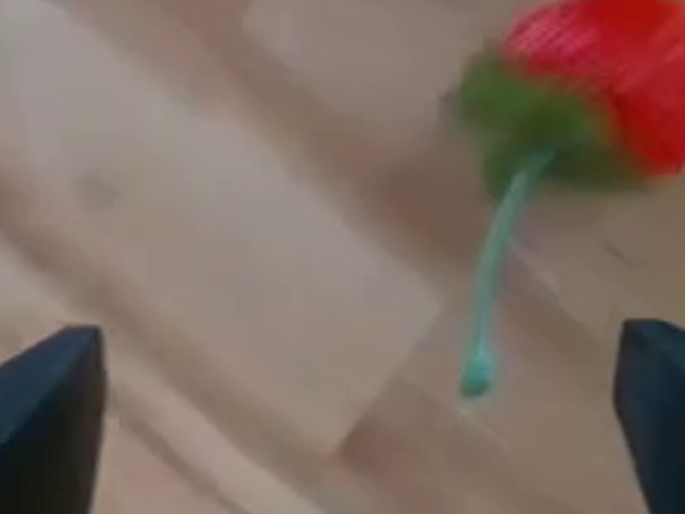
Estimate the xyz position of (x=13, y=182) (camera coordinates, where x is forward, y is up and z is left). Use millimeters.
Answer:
(167, 13, 57)

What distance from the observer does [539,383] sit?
146 millimetres

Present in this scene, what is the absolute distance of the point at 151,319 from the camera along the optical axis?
16.5 centimetres

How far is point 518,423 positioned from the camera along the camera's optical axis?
0.487 feet

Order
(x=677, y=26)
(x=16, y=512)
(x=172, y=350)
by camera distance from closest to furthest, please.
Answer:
(x=16, y=512), (x=677, y=26), (x=172, y=350)

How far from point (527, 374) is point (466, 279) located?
0.016 m

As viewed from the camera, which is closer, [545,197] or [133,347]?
[545,197]

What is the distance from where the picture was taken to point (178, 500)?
17.4 cm

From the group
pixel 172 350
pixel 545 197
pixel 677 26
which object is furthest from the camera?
pixel 172 350

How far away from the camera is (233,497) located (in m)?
0.169

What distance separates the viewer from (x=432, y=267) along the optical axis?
0.146 meters

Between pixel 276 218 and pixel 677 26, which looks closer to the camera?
pixel 677 26

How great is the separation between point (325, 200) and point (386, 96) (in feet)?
0.061

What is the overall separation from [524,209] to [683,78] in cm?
3.0

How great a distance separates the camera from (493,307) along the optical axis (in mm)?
145

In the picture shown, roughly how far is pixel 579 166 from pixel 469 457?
0.049 metres

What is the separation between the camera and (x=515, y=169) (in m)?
0.134

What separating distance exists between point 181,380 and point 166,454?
0.048ft

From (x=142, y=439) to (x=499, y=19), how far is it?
93 mm

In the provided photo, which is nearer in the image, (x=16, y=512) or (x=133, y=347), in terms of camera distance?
(x=16, y=512)

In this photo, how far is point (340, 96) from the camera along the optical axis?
0.144 meters

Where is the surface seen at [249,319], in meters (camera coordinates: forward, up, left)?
(0.159, -0.010, 0.015)

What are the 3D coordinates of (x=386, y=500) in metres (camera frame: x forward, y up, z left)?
(0.160, -0.038, -0.007)
